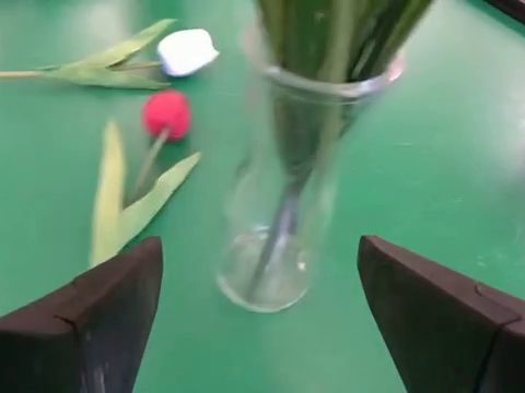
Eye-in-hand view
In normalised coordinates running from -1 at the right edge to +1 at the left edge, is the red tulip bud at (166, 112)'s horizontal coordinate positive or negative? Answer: positive
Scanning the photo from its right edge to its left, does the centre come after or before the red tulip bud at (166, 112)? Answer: before
